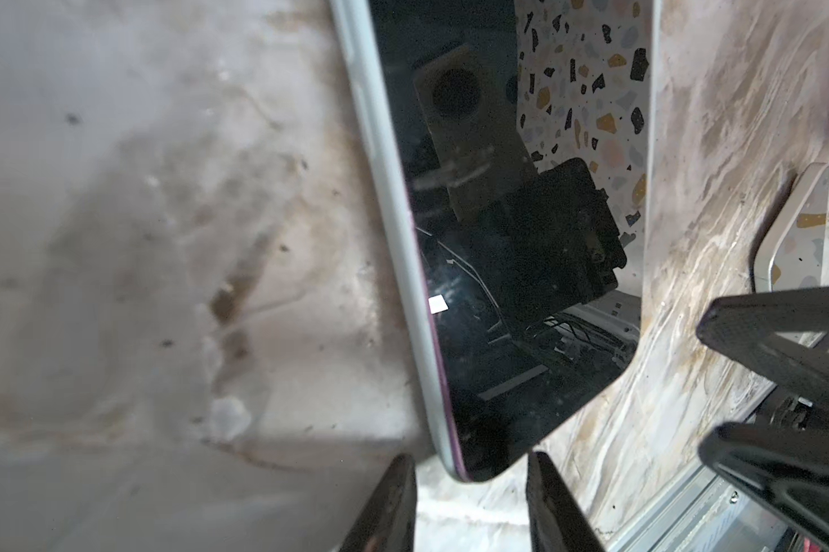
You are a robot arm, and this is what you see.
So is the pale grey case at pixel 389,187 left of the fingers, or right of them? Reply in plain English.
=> Left, judging by the image.
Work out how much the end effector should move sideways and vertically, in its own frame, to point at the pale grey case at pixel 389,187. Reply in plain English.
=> Move 0.5 inches left and 2.7 inches up.
